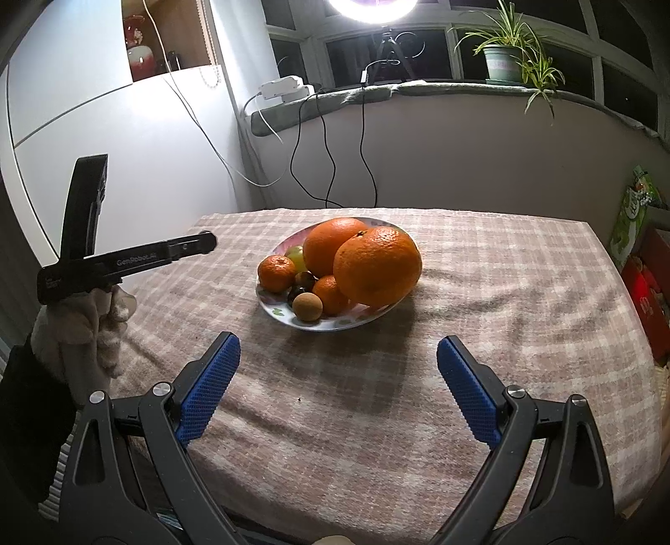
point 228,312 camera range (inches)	11.4
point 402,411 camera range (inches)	6.5
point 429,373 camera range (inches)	7.2
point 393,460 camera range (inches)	5.3
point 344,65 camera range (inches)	43.1
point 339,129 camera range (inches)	23.1
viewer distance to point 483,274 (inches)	10.0
